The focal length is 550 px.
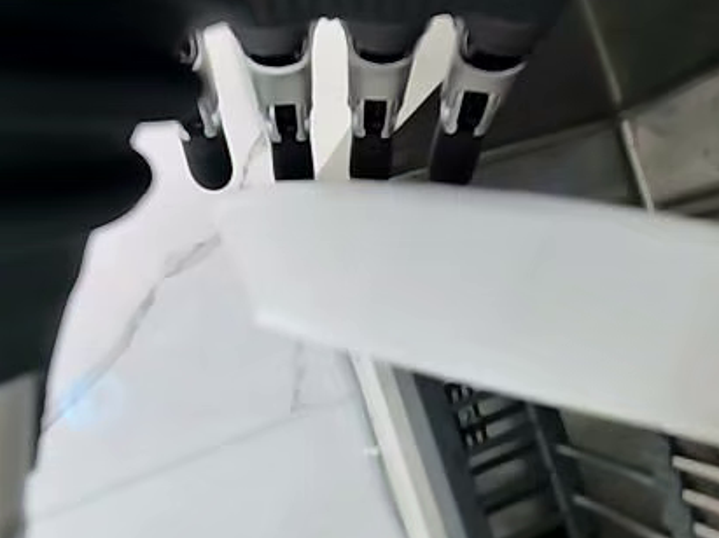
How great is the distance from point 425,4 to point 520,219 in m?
0.036

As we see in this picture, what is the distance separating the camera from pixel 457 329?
0.281 ft

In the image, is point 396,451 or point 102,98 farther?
point 396,451

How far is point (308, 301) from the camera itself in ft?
0.306

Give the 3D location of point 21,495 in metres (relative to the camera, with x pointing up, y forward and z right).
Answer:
(-0.032, 0.073, -0.047)

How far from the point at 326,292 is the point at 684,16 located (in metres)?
0.226

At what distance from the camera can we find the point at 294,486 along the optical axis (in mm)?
457

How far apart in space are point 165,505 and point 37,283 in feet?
1.379

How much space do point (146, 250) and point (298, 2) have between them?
394 mm

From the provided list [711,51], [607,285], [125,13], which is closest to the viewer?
[125,13]

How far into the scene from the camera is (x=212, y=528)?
431 mm

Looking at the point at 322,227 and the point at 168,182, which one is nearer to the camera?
the point at 322,227

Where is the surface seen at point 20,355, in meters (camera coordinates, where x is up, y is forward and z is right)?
(-0.011, 0.065, -0.042)

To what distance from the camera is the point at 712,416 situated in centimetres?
8.4

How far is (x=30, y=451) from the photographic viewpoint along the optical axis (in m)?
0.073

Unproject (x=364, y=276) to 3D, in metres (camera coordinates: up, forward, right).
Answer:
(-0.001, 0.088, 0.001)

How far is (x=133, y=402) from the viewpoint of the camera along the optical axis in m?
0.421

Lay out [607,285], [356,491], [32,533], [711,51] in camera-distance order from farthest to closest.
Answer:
[356,491] > [32,533] > [711,51] > [607,285]

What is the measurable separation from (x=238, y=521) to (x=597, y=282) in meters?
0.435

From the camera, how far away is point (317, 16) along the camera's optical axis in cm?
8.3

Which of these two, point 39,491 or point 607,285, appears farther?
point 39,491

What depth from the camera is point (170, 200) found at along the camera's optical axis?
44.7 centimetres

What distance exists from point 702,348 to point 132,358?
1.372 ft
